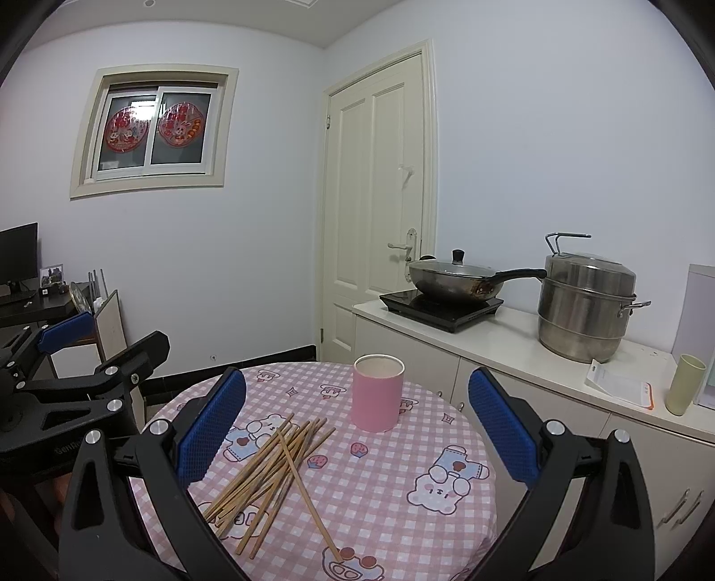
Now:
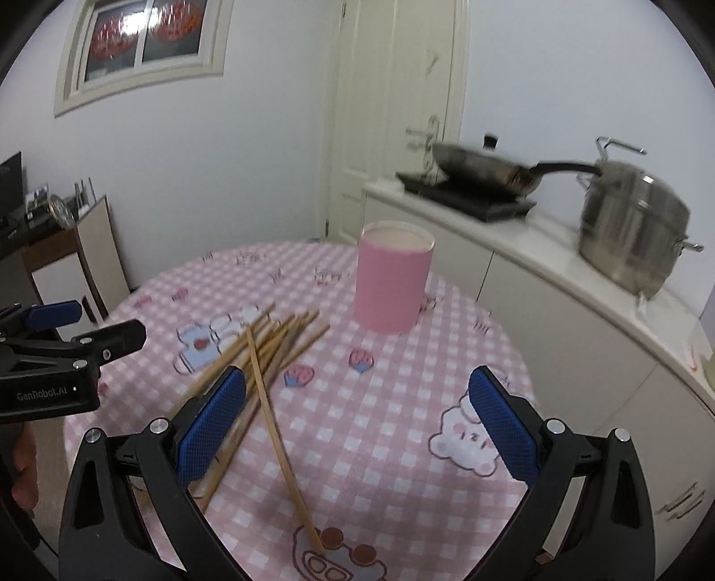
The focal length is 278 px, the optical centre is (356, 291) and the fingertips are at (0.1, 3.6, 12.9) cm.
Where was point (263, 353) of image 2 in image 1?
[291, 447]
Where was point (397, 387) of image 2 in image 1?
[384, 465]
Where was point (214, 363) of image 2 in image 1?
[256, 454]
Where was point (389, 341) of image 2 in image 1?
[378, 436]
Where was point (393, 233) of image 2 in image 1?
[377, 360]
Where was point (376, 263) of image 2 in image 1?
[365, 386]
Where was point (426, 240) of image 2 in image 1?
[399, 364]
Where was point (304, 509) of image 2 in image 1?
[328, 537]
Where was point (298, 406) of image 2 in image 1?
[318, 480]
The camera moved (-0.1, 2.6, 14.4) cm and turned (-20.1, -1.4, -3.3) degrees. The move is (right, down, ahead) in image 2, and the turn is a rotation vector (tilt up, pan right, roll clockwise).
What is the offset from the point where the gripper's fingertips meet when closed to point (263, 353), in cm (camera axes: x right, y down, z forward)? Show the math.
Match in image 1: (291, 447)
Lens distortion: too large to triangulate
Depth by eye ~ 27.0 cm
Right of the camera ~ -9.5 cm
Down from the camera ~ 6.4 cm
Offset = (right, down, depth) - fingertips = (-9.5, 6.4, 27.0) - (0.1, 3.6, 12.9) = (-9.6, 2.8, 14.1) cm
If I closed now, would that point be between the fingertips? no
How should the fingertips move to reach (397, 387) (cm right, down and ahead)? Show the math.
Match in image 1: (384, 465)
Lens distortion: too large to triangulate
Depth by eye ~ 25.3 cm
Right of the camera ~ 3.9 cm
Down from the camera ~ 9.2 cm
Offset = (right, down, depth) - fingertips = (3.9, 9.2, 25.3) - (0.1, 3.6, 12.9) = (3.8, 5.6, 12.4) cm
If I closed now, would that point be between the fingertips? no
